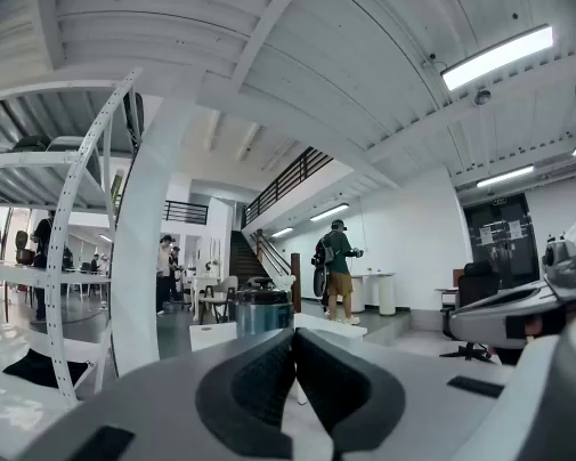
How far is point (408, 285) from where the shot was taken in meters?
2.674

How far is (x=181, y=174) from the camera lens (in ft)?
20.128

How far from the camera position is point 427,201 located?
2.635 meters

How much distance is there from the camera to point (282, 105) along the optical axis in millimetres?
1682

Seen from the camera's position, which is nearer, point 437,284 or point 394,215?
point 437,284

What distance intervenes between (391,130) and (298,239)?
4.163 m

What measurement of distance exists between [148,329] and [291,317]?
76.9 cm

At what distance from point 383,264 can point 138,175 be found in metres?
3.809

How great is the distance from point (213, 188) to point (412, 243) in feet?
23.010

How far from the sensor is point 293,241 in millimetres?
5835

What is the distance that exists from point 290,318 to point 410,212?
10.797ft

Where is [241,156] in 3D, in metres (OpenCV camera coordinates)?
(-1.983, -3.159, 7.030)

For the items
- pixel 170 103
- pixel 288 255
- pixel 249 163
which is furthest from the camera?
pixel 249 163

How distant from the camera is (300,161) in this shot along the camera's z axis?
4227mm

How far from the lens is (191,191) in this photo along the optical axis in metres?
6.329

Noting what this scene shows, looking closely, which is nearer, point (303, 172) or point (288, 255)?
point (303, 172)

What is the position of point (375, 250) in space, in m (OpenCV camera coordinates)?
(1.856, 0.401, 3.384)

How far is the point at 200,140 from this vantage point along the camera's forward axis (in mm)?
6085

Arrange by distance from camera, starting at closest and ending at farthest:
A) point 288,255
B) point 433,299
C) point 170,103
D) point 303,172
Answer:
point 170,103 < point 433,299 < point 303,172 < point 288,255

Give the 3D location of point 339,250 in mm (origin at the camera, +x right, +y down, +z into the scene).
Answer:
(723, 276, 2352)

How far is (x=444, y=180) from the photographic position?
7.838 ft

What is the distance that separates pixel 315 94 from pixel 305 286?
15.532 feet

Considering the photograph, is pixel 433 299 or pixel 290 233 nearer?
pixel 433 299
